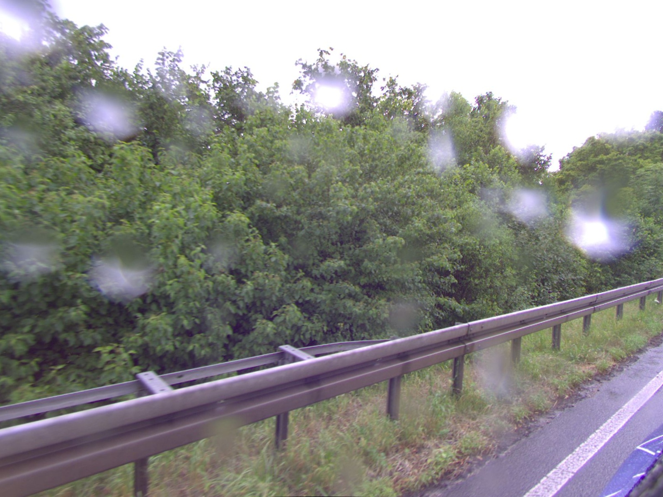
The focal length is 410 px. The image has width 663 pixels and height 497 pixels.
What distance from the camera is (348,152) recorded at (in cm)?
541

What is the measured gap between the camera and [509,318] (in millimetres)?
8533

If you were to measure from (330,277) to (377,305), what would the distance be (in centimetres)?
167

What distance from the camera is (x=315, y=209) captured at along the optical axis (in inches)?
195

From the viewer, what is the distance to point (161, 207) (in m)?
4.21

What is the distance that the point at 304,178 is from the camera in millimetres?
4769

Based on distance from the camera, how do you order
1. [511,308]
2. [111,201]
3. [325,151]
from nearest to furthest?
[111,201], [325,151], [511,308]

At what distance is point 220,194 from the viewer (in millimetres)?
4851

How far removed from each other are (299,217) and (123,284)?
6.55ft

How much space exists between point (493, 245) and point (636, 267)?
8.15m

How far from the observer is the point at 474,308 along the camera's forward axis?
23.0ft

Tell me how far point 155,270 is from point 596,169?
30159 mm

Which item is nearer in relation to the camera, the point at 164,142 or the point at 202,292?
the point at 202,292

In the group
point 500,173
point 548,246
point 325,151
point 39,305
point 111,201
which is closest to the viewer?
point 39,305

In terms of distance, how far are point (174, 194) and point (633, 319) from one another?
9.14 m

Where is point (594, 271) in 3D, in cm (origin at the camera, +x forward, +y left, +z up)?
(1236, -774, -66)

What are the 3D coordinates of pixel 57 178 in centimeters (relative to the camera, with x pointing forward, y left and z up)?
(428, 291, 71)

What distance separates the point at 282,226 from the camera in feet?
17.6

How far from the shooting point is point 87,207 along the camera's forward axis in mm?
3345

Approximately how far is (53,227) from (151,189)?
4.41ft

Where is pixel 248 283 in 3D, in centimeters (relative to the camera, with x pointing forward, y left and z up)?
(416, 85, -34)

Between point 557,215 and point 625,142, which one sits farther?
point 625,142
